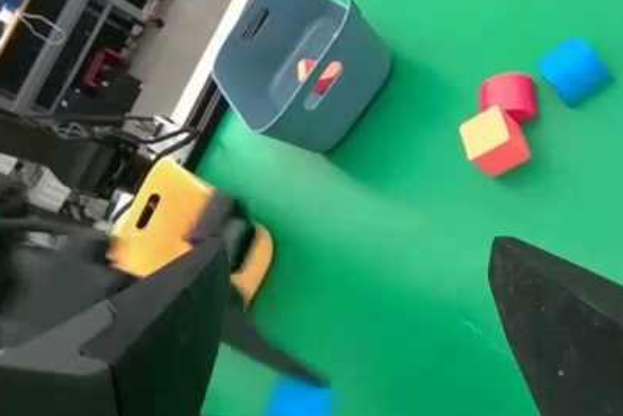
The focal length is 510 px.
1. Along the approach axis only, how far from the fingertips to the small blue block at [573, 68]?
217 mm
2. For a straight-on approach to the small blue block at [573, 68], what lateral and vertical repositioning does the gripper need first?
Right by 153 mm, up by 5 mm
